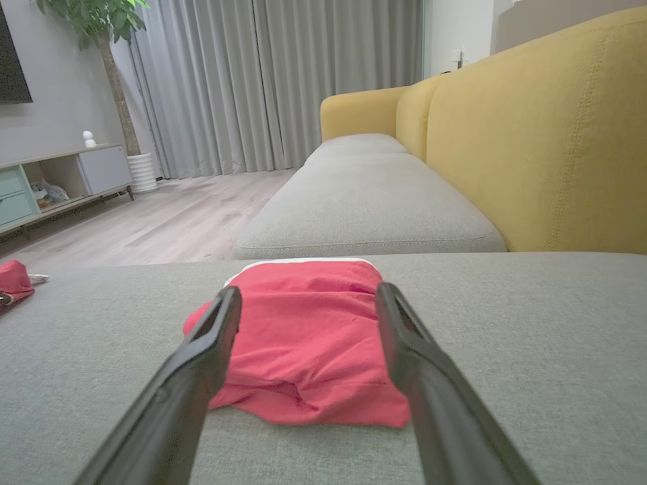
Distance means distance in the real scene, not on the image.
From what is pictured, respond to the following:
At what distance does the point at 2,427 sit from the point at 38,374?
58 millimetres

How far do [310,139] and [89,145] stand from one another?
2.115 metres

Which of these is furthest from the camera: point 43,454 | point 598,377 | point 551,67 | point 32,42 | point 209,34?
point 209,34

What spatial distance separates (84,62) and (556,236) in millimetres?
3794

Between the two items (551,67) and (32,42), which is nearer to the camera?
(551,67)

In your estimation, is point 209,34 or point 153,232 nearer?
point 153,232

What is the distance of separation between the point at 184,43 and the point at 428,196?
3.742m

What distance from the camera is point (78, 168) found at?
243.9 centimetres

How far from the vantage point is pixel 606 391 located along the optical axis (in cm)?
22.6

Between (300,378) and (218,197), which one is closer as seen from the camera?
(300,378)

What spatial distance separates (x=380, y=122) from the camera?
9.037 feet

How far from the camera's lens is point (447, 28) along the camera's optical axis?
2.379 m

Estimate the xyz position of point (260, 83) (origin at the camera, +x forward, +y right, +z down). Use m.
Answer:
(3.593, -0.666, -1.670)

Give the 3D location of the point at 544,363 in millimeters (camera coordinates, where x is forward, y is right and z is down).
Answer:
(252, 167, 92)

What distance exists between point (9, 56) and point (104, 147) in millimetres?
794

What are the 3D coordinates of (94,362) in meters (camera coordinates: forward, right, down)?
(0.288, -0.214, 0.112)

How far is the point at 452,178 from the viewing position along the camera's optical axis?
1104mm

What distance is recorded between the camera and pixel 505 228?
69.8cm

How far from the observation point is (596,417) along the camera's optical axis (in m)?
0.207

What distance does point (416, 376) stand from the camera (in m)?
0.075

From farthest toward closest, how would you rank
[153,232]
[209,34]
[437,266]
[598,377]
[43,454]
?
1. [209,34]
2. [153,232]
3. [437,266]
4. [598,377]
5. [43,454]

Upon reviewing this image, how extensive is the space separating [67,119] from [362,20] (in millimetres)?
2797

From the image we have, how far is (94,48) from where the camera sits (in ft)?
10.029
